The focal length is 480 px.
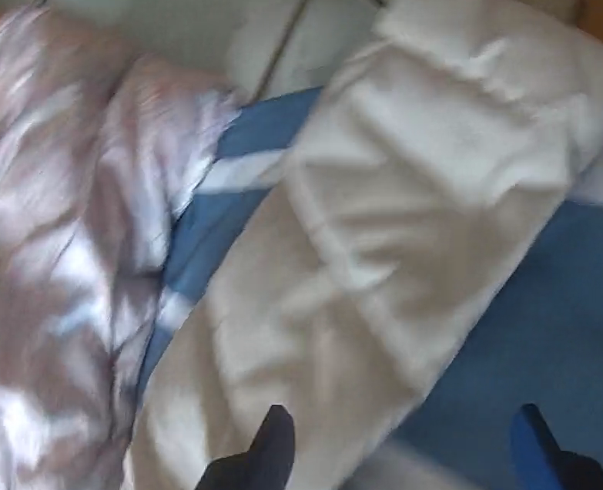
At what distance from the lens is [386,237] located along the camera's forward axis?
0.173 metres

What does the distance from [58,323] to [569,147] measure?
0.469 metres

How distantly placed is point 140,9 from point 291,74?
15.08 inches

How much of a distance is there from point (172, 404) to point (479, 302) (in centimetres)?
21.6

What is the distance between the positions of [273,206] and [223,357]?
0.086 metres

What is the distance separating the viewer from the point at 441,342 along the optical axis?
13.7 cm

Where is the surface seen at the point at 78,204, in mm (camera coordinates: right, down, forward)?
(-228, -45, 443)

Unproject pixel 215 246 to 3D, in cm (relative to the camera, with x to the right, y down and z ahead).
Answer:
(-7.3, 0.1, 39.4)

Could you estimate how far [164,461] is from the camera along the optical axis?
0.269 meters

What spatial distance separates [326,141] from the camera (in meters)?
0.228

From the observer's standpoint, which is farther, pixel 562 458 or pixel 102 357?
pixel 102 357

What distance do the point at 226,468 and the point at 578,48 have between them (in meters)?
0.170

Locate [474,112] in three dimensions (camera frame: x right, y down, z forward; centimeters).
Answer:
(5.9, -4.8, 15.5)

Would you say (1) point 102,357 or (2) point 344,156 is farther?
(1) point 102,357

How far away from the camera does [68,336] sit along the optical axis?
1.454ft

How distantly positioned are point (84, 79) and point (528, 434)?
515 millimetres

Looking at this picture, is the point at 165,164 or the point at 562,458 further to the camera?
the point at 165,164

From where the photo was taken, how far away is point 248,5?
960mm

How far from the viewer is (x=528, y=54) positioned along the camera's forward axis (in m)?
0.146

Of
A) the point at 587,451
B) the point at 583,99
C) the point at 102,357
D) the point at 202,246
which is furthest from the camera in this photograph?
the point at 102,357

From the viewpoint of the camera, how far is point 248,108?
457 millimetres

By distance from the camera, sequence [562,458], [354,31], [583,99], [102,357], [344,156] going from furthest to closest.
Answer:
[354,31]
[102,357]
[344,156]
[583,99]
[562,458]

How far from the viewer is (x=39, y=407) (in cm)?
41.7
